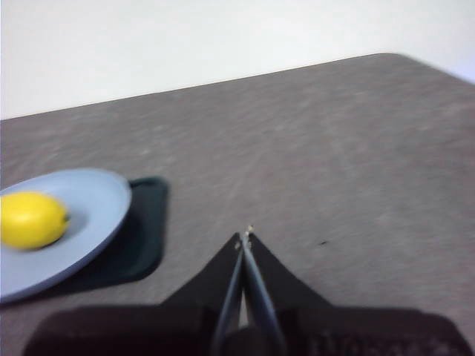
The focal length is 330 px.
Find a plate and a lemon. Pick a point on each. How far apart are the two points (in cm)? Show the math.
Plate: pixel (96, 196), depth ≈ 39.3 cm
Lemon: pixel (33, 216), depth ≈ 31.3 cm
Difference in the image plane ≈ 2.8 cm
Depth difference = 39.3 - 31.3 = 8.0 cm
Distance = √(difference in the image plane² + depth difference²) = √(2.8² + 8.0²) = 8.5 cm
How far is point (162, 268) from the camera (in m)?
0.308
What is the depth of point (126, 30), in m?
0.677
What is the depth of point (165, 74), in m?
0.733
